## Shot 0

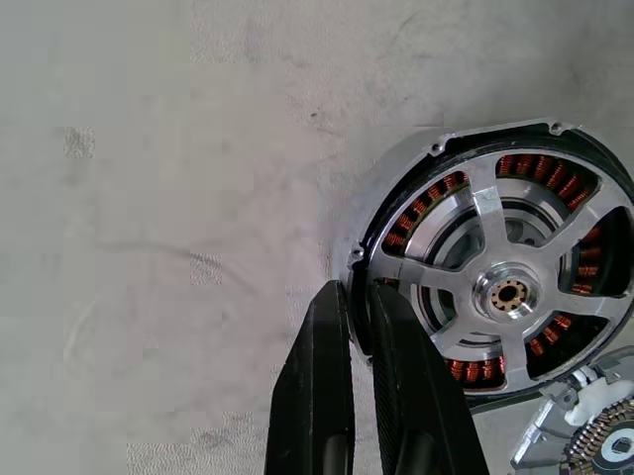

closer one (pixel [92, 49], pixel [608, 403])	pixel [92, 49]
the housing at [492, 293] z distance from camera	9.8 cm
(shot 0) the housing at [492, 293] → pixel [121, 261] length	10.4 cm
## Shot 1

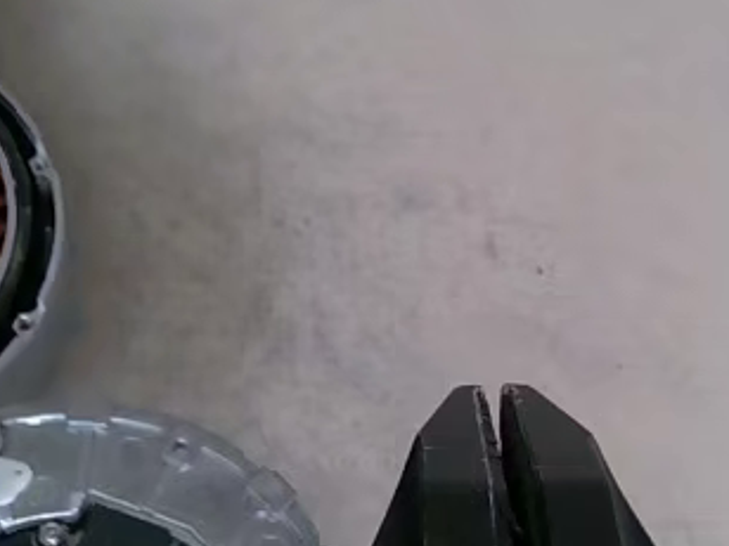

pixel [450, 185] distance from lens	23.6 cm
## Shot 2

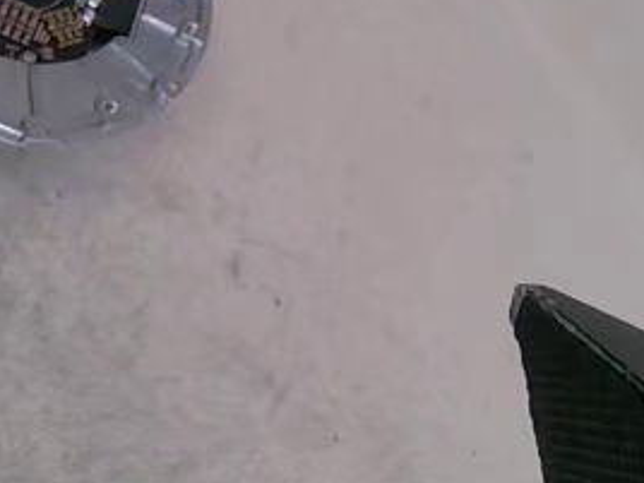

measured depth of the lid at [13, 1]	19.5 cm
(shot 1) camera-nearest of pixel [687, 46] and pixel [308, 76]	pixel [308, 76]
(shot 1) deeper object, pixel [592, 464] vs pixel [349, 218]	pixel [349, 218]
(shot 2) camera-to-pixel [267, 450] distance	21.9 cm
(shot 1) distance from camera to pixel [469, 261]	22.6 cm
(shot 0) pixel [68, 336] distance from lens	11.3 cm
